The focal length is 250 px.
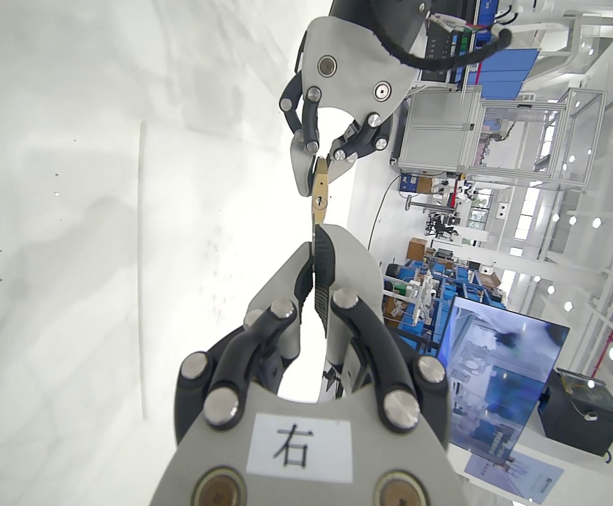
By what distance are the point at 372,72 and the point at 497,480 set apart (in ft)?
13.17

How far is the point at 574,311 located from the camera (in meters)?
4.09

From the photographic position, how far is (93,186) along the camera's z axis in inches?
6.60

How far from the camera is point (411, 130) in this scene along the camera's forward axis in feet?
9.36

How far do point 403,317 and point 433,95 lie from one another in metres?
2.58

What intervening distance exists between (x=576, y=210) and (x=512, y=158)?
3.51 m

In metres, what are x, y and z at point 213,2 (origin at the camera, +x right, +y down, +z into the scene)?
(-0.083, -0.225, 0.193)

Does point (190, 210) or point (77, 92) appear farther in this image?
point (190, 210)

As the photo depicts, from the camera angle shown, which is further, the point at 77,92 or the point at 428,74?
the point at 428,74

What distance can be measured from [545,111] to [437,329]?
110.95 inches

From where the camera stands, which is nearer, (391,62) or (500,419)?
(391,62)

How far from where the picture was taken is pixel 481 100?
2.50 metres

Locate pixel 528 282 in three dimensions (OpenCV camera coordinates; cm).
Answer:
(523.8, 70.6, 553.9)

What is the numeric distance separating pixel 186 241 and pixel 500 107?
351.3cm

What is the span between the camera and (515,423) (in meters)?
1.88

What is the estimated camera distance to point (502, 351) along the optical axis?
1.86 m

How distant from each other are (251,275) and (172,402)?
17.3 cm

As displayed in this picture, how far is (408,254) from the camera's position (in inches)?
221.44

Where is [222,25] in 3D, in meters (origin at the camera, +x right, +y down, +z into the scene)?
(-0.078, -0.213, 0.207)

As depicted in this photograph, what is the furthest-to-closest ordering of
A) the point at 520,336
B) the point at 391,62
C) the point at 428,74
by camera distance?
1. the point at 428,74
2. the point at 520,336
3. the point at 391,62

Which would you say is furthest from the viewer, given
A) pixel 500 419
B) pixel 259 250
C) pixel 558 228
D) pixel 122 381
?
pixel 558 228

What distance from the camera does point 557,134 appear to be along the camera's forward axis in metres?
2.35

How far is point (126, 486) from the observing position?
0.829ft
